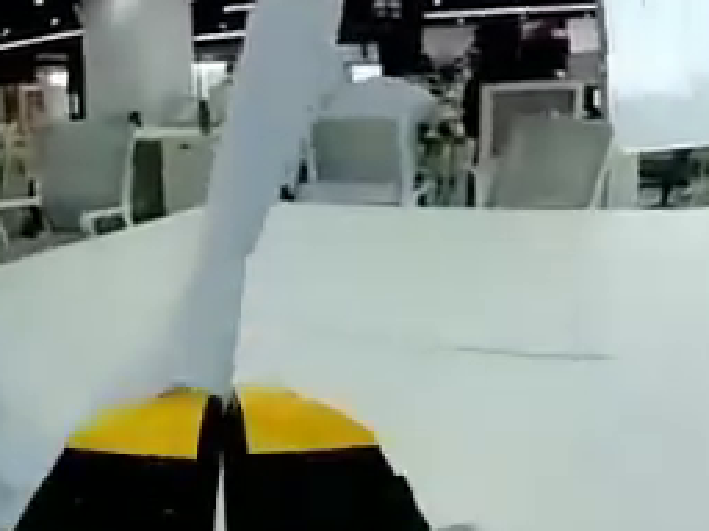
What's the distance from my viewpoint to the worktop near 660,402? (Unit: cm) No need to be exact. Depth: 38 cm.
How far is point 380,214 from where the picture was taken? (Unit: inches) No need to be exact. Around 41 in.
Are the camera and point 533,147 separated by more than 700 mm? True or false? True
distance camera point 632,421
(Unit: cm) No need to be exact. About 36 cm.
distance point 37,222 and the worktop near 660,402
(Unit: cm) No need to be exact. About 261 cm apart.
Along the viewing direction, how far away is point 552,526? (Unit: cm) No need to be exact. Somewhere near 28 cm.
